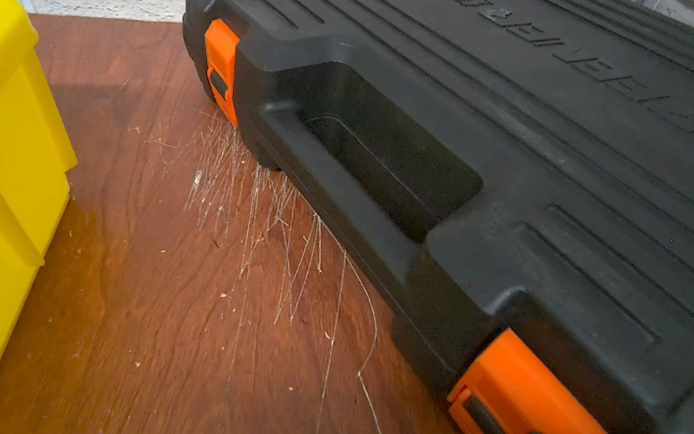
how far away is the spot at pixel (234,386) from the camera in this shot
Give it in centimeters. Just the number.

17.2

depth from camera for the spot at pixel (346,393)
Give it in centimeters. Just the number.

17.7

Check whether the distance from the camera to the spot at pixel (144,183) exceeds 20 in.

No

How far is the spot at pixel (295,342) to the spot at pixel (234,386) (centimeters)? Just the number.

3.3

